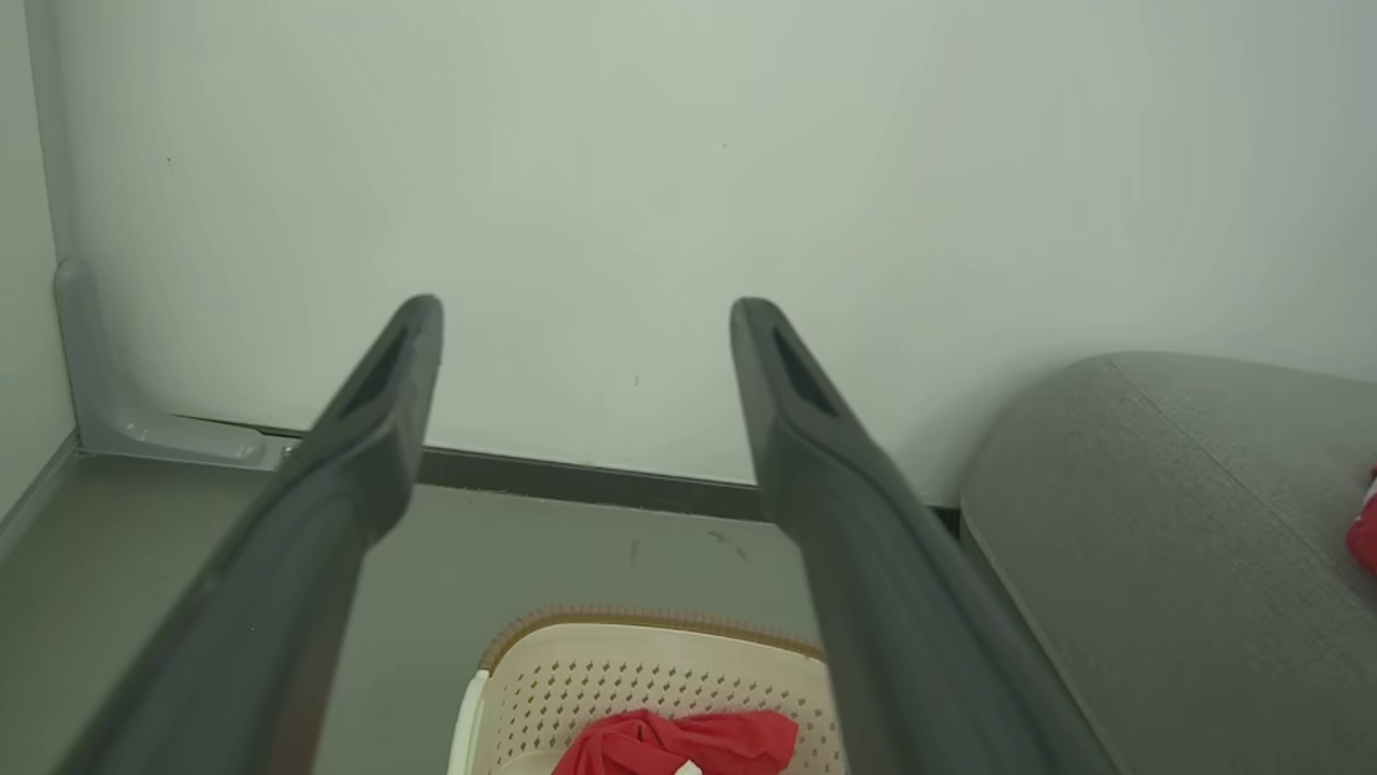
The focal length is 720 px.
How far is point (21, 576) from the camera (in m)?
0.578
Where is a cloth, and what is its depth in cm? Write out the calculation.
Location: (635, 747)
Edges: (567, 752), (793, 752)
Apparent size = 793 - 567 = 226 px
Actual size ≈ 16.6 cm
Depth = focal length · actual size / apparent size = 720 · 16.6 / 226 = 52.9 cm
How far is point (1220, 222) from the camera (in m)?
0.645
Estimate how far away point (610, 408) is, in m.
0.728
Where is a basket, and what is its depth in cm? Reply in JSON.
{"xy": [582, 666], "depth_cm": 51.4}
